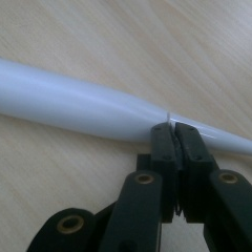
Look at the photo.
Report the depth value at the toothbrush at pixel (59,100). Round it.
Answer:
~11 cm
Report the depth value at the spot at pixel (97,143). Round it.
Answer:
~12 cm
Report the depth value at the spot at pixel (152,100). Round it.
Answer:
~13 cm
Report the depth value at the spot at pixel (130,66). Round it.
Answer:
~14 cm
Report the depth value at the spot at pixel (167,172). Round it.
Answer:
~7 cm
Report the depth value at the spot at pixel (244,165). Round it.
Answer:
~12 cm
